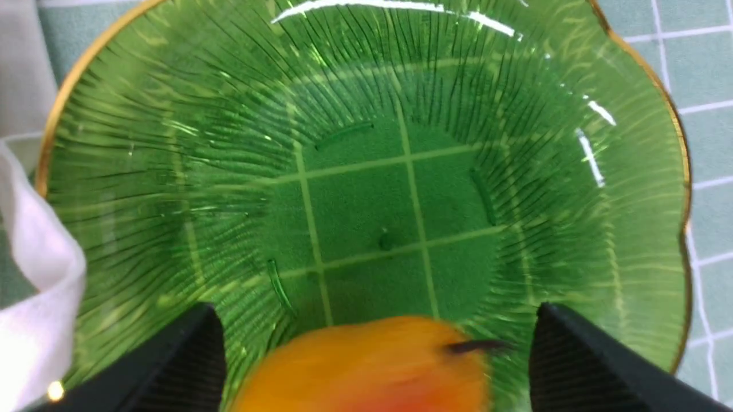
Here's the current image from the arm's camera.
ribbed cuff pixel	Not in this picture.
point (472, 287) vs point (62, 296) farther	Point (472, 287).
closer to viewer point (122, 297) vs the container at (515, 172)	Point (122, 297).
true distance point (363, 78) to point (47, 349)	148 mm.
